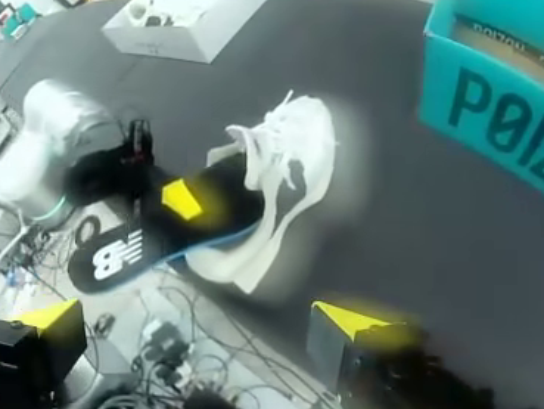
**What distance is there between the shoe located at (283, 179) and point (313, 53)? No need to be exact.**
Approx. 31 centimeters.

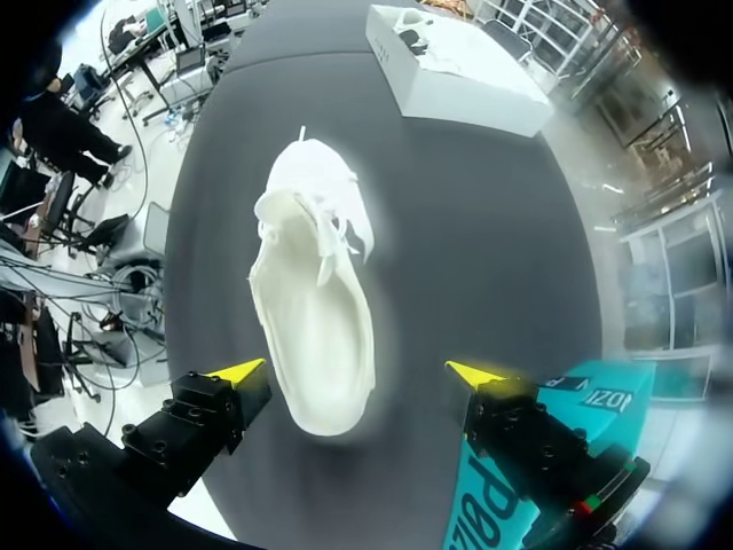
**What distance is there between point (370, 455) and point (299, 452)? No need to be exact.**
Approx. 8 centimeters.

